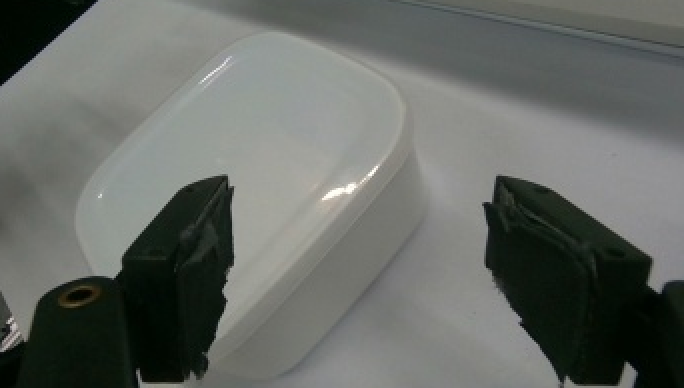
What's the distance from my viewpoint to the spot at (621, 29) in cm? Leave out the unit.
19.8

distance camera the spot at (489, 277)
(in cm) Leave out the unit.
17.6

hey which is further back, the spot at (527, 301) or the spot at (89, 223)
spot at (89, 223)

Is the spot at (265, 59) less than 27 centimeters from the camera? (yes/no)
Yes.

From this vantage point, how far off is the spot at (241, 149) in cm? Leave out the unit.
16.7

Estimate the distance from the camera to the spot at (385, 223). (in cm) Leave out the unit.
19.1

